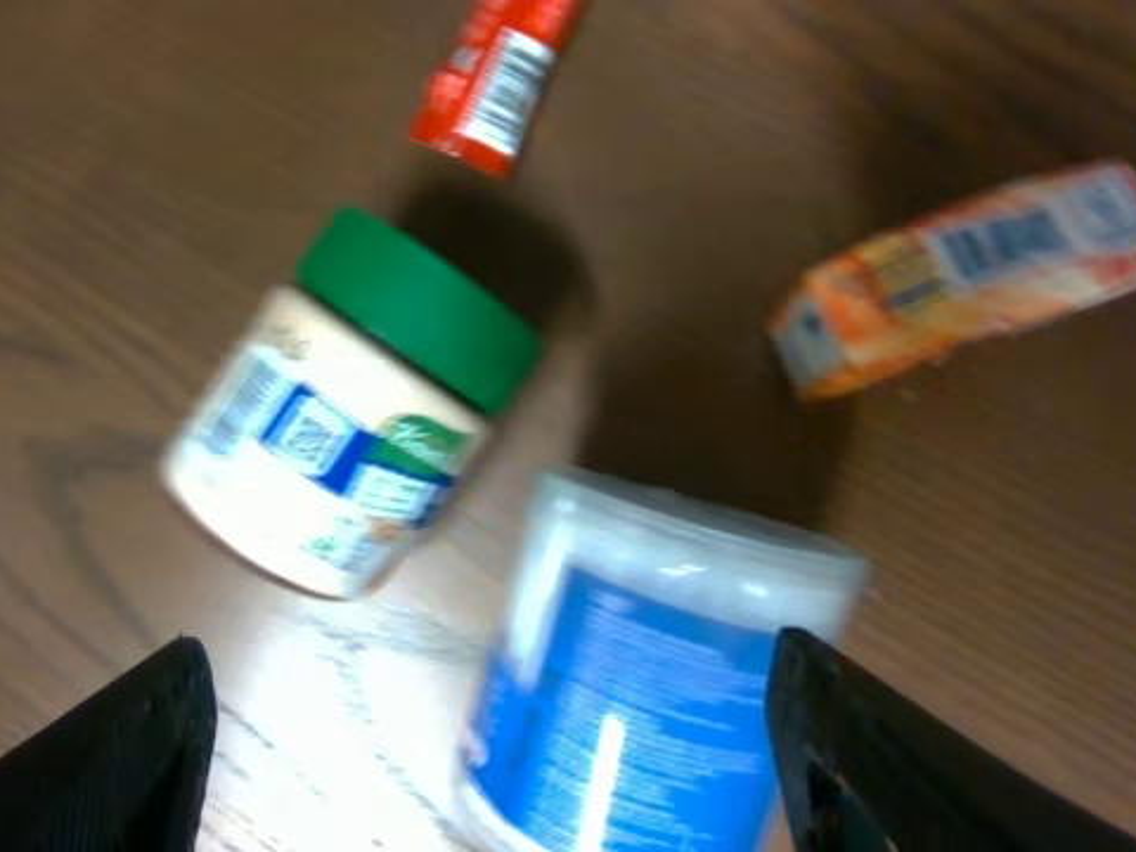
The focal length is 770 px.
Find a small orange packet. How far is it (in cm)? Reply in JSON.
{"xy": [472, 121], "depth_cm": 22.9}
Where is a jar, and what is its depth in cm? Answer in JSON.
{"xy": [377, 368], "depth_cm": 17.5}
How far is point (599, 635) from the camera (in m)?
0.157
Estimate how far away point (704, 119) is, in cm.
23.0
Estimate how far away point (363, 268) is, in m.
0.174
